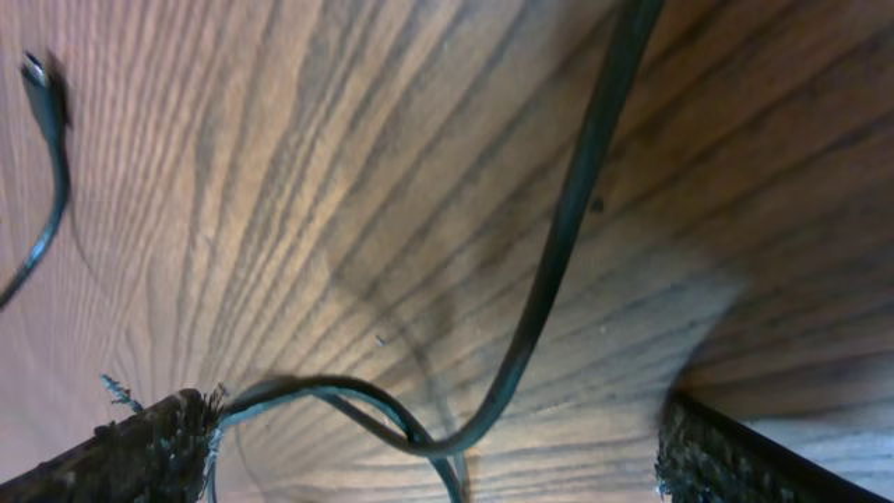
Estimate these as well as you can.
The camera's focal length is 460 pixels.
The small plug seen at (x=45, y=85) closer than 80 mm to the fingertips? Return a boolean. False
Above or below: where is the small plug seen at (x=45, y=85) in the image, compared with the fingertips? Above
